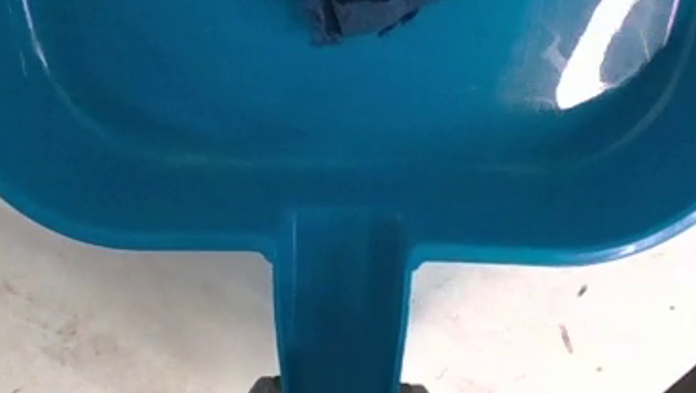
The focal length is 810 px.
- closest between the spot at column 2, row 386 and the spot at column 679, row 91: The spot at column 679, row 91
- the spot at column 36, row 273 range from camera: 160mm
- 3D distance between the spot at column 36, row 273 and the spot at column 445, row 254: 87mm
